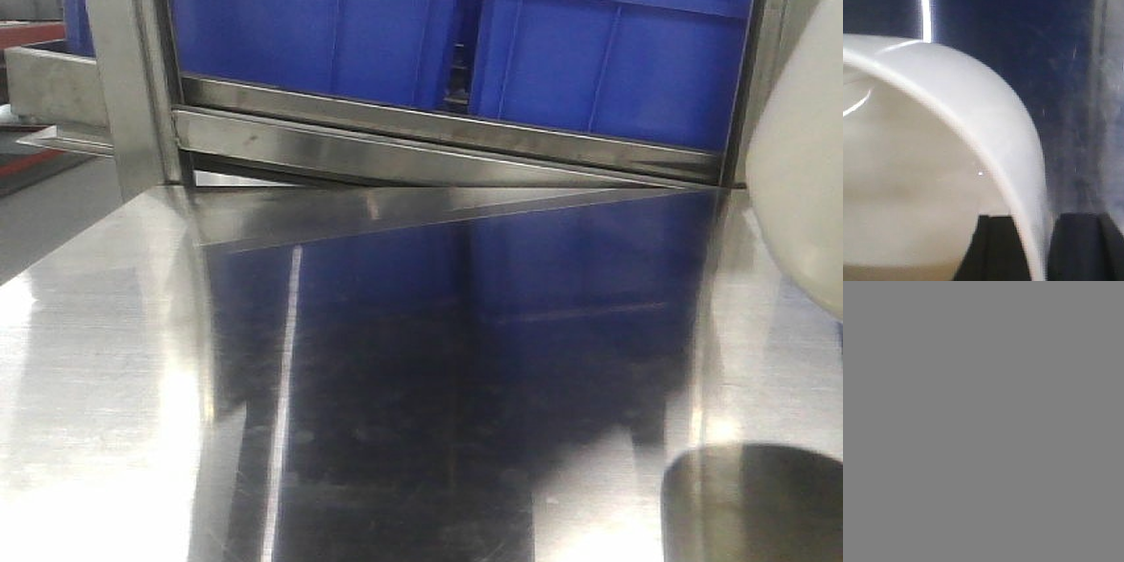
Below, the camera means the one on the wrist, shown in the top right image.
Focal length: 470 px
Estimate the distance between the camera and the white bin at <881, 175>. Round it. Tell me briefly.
Somewhere near 18 cm.
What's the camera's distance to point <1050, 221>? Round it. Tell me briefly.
Its depth is about 24 cm.
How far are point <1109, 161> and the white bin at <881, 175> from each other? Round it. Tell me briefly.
Around 14 cm.
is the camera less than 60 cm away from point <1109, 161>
Yep
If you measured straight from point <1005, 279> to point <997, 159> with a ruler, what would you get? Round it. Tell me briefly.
It's about 2 cm.
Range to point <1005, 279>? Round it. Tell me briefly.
Roughly 9 cm from the viewpoint.
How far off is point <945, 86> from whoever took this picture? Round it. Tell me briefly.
Close to 10 cm.
